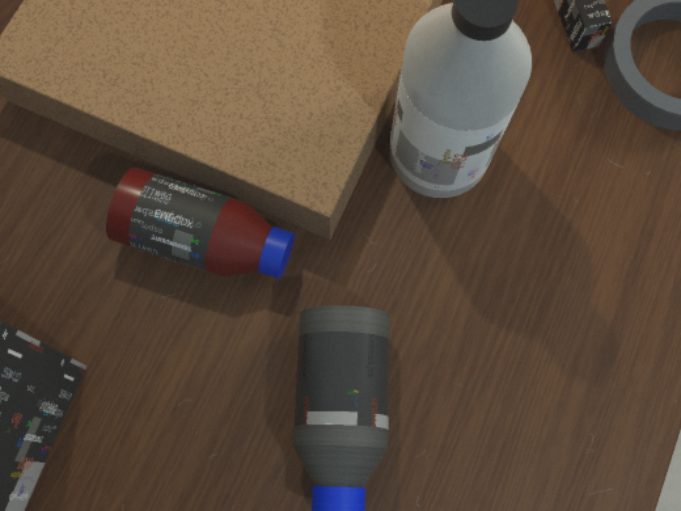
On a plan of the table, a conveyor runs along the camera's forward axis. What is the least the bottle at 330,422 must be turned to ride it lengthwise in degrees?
About 0 deg.

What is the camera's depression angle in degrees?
About 75 deg.

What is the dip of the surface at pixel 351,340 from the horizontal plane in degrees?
About 9 deg.

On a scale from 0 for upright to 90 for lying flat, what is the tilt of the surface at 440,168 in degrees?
About 0 deg.

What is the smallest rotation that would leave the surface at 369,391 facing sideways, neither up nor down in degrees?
About 55 deg.

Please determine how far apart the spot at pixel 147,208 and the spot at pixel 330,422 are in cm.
About 16.8cm.

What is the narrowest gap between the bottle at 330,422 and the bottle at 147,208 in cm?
About 2.6cm.

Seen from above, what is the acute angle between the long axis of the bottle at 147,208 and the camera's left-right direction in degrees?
About 18 deg.

